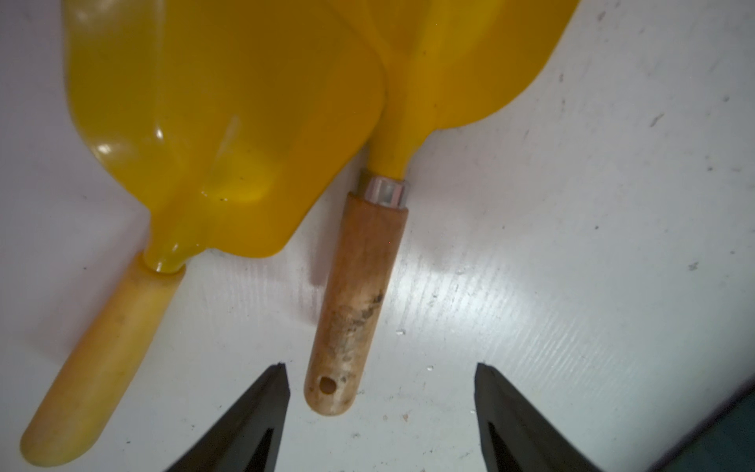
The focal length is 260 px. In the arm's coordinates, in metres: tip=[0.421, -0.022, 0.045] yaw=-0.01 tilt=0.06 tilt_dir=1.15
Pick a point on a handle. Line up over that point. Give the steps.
Handle: at (100, 366)
Going straight down, the gripper lands at: (377, 316)
Offset right in the picture ≈ -0.107 m
Offset up in the picture ≈ -0.001 m
Picture right, in the arm's axes = (cos(yaw), sin(yaw)) = (cos(-0.01), sin(-0.01)) = (1.000, -0.010)
Picture up, in the arm's axes = (-sin(yaw), cos(yaw)) = (0.010, 1.000)
Move = offset right × picture right + offset up × picture up = -0.107 × (1.000, -0.010) + (-0.001) × (0.010, 1.000) = (-0.107, 0.000) m
Goal = tip + move = (0.421, -0.022) + (-0.107, 0.000) = (0.314, -0.022) m
Distance to move = √((-0.107)² + 0.000²) = 0.107 m
Already lined up (within 0.02 m)? 0.107 ≥ 0.02, so no
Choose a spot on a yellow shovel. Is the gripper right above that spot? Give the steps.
Yellow shovel: at (226, 99)
Going straight down, the gripper lands at: (377, 316)
Offset right in the picture ≈ -0.043 m
Offset up in the picture ≈ 0.088 m
Picture right, in the arm's axes = (cos(yaw), sin(yaw)) = (cos(-0.01), sin(-0.01)) = (1.000, -0.010)
Picture up, in the arm's axes = (-sin(yaw), cos(yaw)) = (0.010, 1.000)
Move = offset right × picture right + offset up × picture up = -0.043 × (1.000, -0.010) + 0.088 × (0.010, 1.000) = (-0.042, 0.088) m
Goal = tip + move = (0.421, -0.022) + (-0.042, 0.088) = (0.379, 0.066) m
Distance to move = √((-0.042)² + 0.088²) = 0.098 m
Lined up (within 0.02 m)? 0.098 ≥ 0.02, so no
